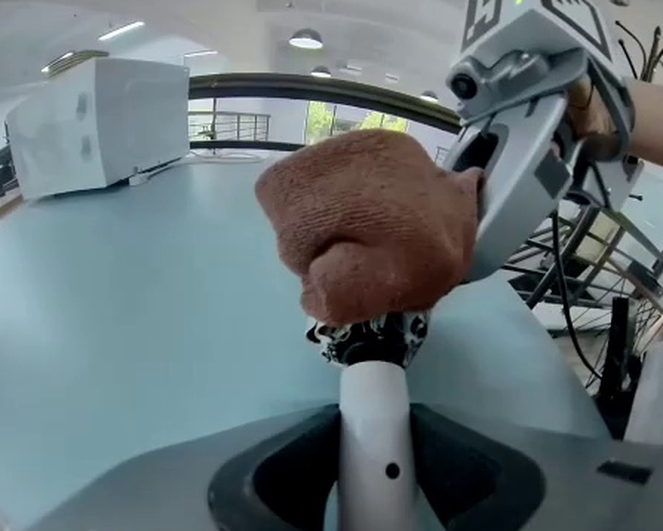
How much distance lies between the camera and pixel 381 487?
5.8 cm

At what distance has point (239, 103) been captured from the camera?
469.2cm

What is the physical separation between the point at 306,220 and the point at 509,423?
0.527 ft

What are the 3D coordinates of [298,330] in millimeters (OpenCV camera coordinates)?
(-23, 43, 148)

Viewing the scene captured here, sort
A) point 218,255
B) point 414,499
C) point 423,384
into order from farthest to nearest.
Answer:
1. point 218,255
2. point 423,384
3. point 414,499

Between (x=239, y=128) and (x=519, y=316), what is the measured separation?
6.419 metres

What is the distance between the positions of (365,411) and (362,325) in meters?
0.038

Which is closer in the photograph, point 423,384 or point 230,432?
point 230,432

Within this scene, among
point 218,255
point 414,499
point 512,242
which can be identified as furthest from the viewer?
point 218,255

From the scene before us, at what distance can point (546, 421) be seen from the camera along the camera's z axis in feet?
0.278

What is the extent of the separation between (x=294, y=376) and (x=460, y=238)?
0.112 meters

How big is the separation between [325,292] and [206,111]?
565.7 cm

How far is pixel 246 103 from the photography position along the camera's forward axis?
487.2 cm

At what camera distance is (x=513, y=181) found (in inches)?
2.91

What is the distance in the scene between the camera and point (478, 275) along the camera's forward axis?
0.089 m

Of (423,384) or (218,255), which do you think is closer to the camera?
(423,384)

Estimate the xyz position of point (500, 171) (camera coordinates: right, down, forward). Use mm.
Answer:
(76, -47, 84)

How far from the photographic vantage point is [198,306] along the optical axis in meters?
0.158

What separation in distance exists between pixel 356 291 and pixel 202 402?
10.3 centimetres

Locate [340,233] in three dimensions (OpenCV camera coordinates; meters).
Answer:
(0.003, -0.011, 0.076)

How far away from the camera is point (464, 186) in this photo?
0.091m

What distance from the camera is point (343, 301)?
76 mm
